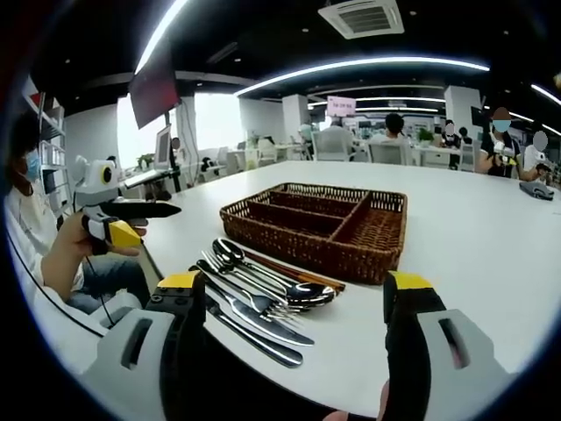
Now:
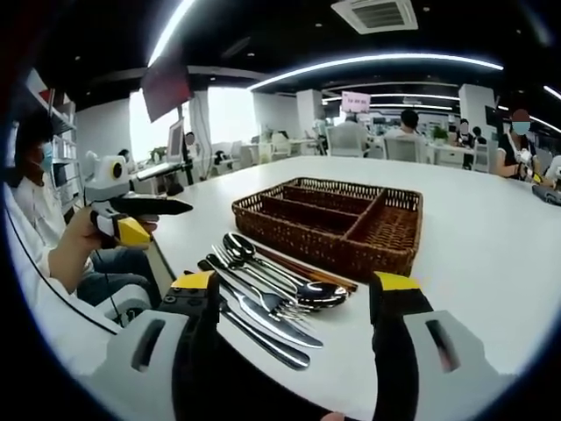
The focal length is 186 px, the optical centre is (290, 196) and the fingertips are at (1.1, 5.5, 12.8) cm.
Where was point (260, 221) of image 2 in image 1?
[248, 226]
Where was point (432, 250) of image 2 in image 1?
[418, 249]
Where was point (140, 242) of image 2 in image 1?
[131, 246]
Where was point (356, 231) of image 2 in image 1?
[341, 233]
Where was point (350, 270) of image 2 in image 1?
[337, 271]
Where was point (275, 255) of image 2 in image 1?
[264, 259]
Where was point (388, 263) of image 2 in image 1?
[373, 263]
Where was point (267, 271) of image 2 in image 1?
[257, 274]
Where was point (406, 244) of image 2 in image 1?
[391, 244]
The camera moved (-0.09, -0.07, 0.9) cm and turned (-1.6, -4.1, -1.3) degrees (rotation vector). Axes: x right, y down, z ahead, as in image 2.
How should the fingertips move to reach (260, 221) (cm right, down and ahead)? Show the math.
In image 1: (248, 226)
Lens distortion: small
With the camera's turn undone = (248, 226) rotated by (1.6, 4.1, 1.3) degrees = (261, 220)
Shift in x = 261 - 260 = 1 px, too small to triangulate
Depth ≈ 32.0 cm
Right of the camera ≈ -5.3 cm
Down from the camera ≈ 4.4 cm
From the fingertips = (right, down, depth) - fingertips = (-5.3, 4.4, 32.0) - (1.1, 5.5, 12.8) = (-6.4, -1.1, 19.2) cm
Between the fingers? no
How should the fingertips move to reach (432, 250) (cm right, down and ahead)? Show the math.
In image 1: (418, 249)
Lens distortion: too large to triangulate
Depth ≈ 23.2 cm
Right of the camera ≈ 23.5 cm
Down from the camera ≈ 9.0 cm
From the fingertips = (right, down, depth) - fingertips = (23.5, 9.0, 23.2) - (1.1, 5.5, 12.8) = (22.4, 3.5, 10.4) cm
Between the fingers? no
